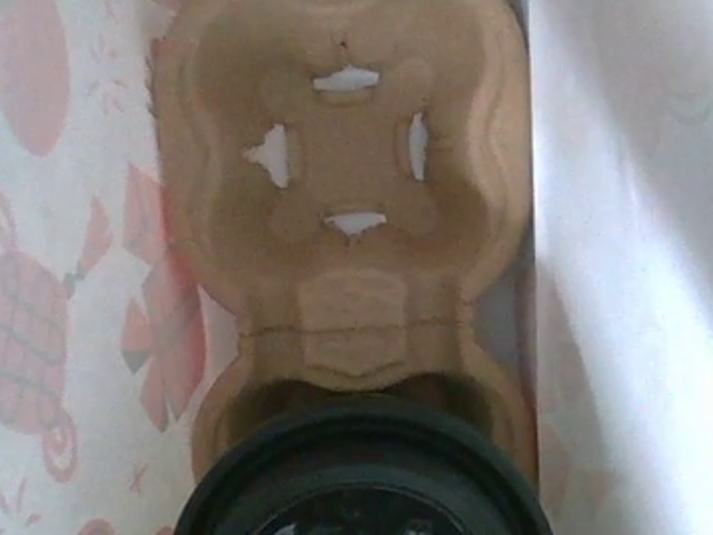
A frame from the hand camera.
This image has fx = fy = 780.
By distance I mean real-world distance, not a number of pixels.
<question>How long would a straight line from the spot at pixel [494, 178] to the spot at pixel [292, 506] be? A rough figure will do. Tell me briefly.</question>
<answer>The distance is about 120 mm.</answer>
<question>Calculate the distance from the spot at pixel [278, 518] to the spot at pixel [356, 374]. A rough figure will do. Tell me briefly.</question>
<answer>approx 80 mm</answer>
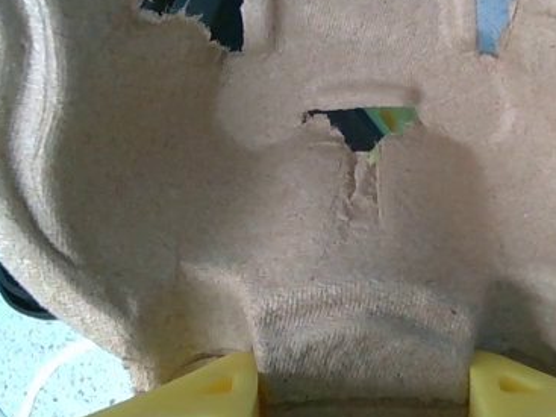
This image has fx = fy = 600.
<question>How long would a straight line from the spot at pixel [532, 58] to the spot at pixel [211, 161] be? A rough figure will do. Tell me briefly.</question>
<answer>The distance is about 57 mm.</answer>
<question>Calculate the distance from the spot at pixel [128, 320] to the spot at pixel [526, 416]. A rough figure will do. Tell me briefly.</question>
<answer>approx 54 mm</answer>
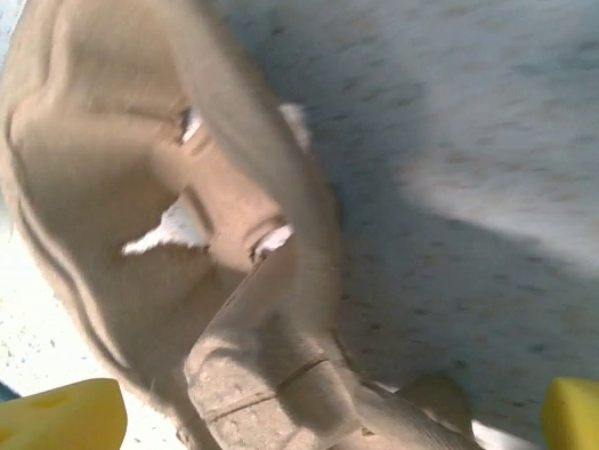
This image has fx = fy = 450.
<question>How long would a straight line from the spot at pixel [329, 86] to the spot at pixel [144, 66] be? A rough figure will do. Tell me briefly.</question>
<answer>The distance is about 48 mm.</answer>
<question>Calculate the distance from the spot at pixel [208, 383] to the spot at pixel [498, 307]. A rough figure will do. Tell me briefly.</question>
<answer>approx 72 mm</answer>
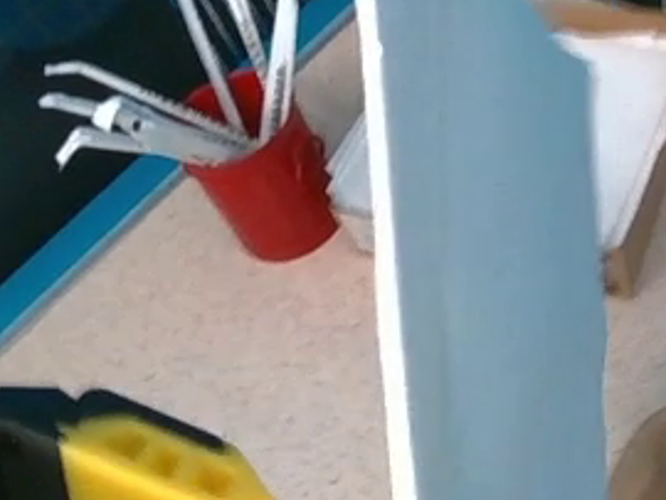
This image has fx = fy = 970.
<question>How long would a straight line from the spot at pixel [122, 40] to the spot at pixel [302, 38] be? A rough figure will do. Tell me briefly.</question>
<answer>The distance is about 185 mm.</answer>
<question>Calculate the distance from the spot at pixel [30, 309] to the spot at pixel [292, 498]. A rough figure will do. Tell me briefly.</question>
<answer>approx 321 mm</answer>
